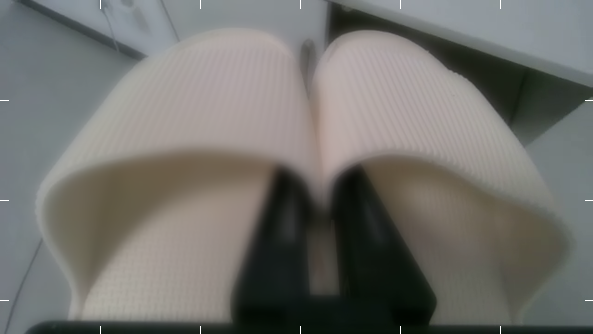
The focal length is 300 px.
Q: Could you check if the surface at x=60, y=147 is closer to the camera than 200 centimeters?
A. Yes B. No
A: A.
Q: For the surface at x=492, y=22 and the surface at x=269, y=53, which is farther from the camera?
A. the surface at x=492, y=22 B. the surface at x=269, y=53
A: A.
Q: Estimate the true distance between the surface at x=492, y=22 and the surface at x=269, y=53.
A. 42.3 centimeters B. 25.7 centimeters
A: B.
